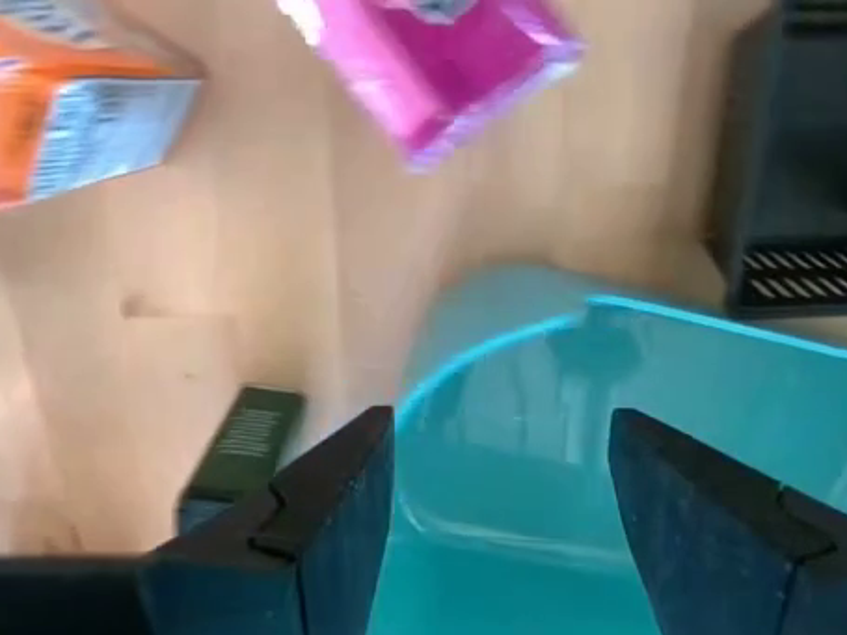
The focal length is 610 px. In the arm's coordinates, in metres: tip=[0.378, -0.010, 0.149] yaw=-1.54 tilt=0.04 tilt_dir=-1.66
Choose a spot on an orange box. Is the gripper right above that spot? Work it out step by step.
Orange box: at (26, 94)
Going straight down, the gripper lands at: (486, 348)
Error right in the image ≈ -0.096 m
Error up in the image ≈ 0.058 m
Image right, in the arm's axes = (cos(yaw), sin(yaw)) = (cos(-1.54), sin(-1.54)) = (0.031, -1.000)
Image up, in the arm's axes = (-sin(yaw), cos(yaw)) = (1.000, 0.031)
Move = error right · image right + error up · image up = -0.096 · (0.031, -1.000) + 0.058 · (1.000, 0.031) = (0.055, 0.098) m
New position = tip + move = (0.378, -0.010) + (0.055, 0.098) = (0.433, 0.088) m
Distance to move = √(0.055² + 0.098²) = 0.112 m
Lined up (within 0.02 m)? 0.112 ≥ 0.02, so no
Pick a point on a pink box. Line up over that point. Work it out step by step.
Pink box: at (440, 58)
Going straight down, the gripper lands at: (486, 348)
Error right in the image ≈ -0.011 m
Error up in the image ≈ 0.064 m
Image right, in the arm's axes = (cos(yaw), sin(yaw)) = (cos(-1.54), sin(-1.54)) = (0.031, -1.000)
Image up, in the arm's axes = (-sin(yaw), cos(yaw)) = (1.000, 0.031)
Move = error right · image right + error up · image up = -0.011 · (0.031, -1.000) + 0.064 · (1.000, 0.031) = (0.064, 0.013) m
New position = tip + move = (0.378, -0.010) + (0.064, 0.013) = (0.442, 0.003) m
Distance to move = √(0.064² + 0.013²) = 0.065 m
Lined up already (within 0.02 m)? 0.065 ≥ 0.02, so no
